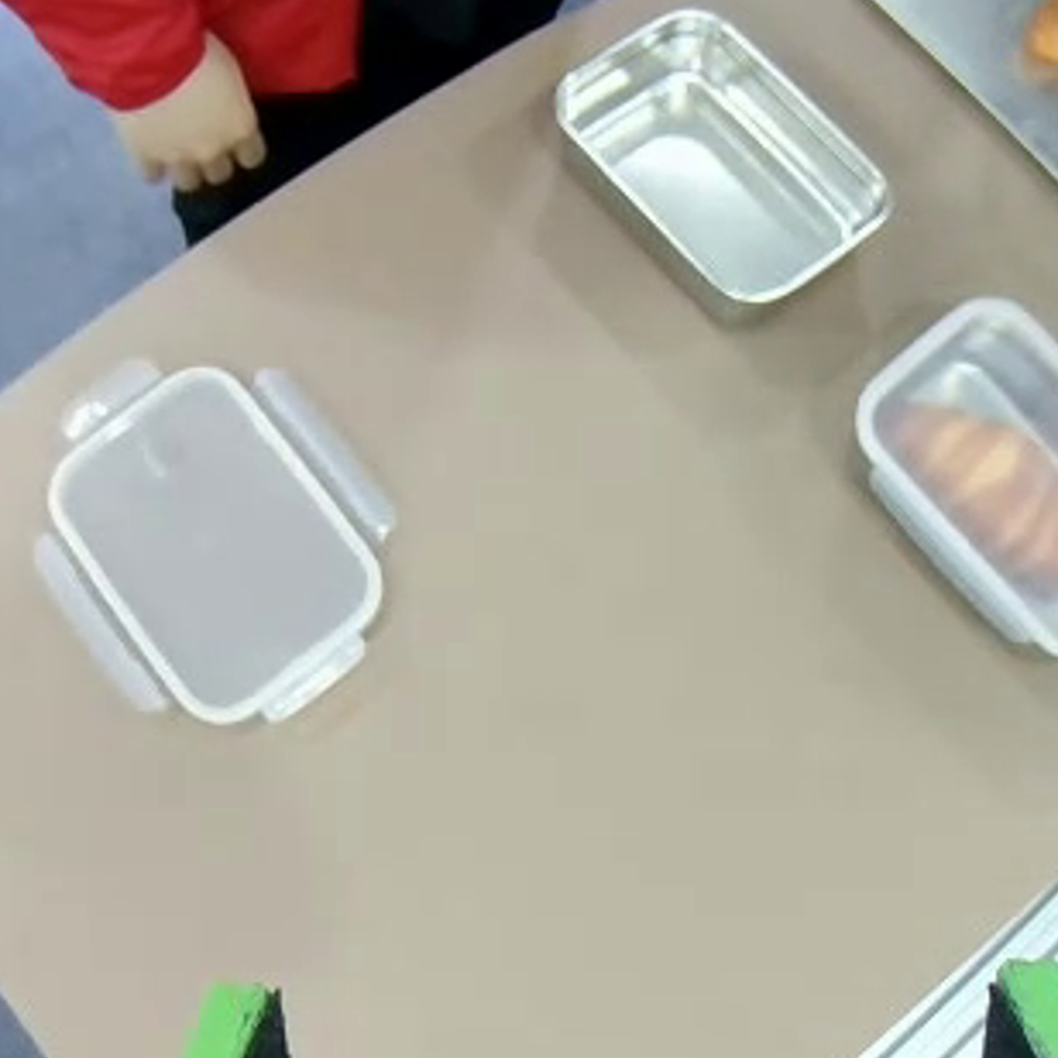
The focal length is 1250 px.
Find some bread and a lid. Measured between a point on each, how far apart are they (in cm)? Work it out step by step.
Bread: pixel (994, 479), depth ≈ 66.8 cm
Lid: pixel (194, 513), depth ≈ 65.0 cm
Offset across the image ≈ 44.1 cm
Depth offset = 66.8 - 65.0 = 1.8 cm
Straight-line distance = √(offset across the image² + depth offset²) = √(44.1² + 1.8²) = 44.1 cm
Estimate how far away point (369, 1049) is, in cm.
61.3
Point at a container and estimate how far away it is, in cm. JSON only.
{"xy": [688, 128], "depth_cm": 72.4}
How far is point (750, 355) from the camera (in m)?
0.699
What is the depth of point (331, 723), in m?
0.641
